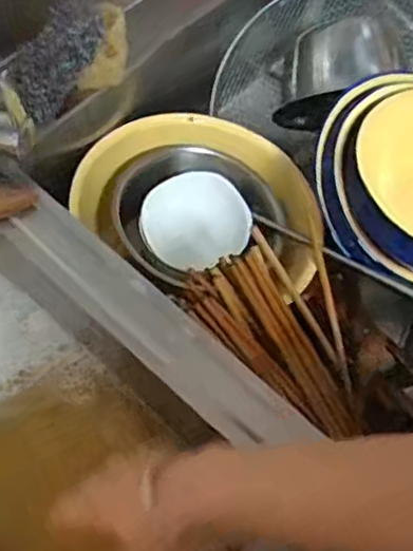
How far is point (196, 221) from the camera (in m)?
0.664
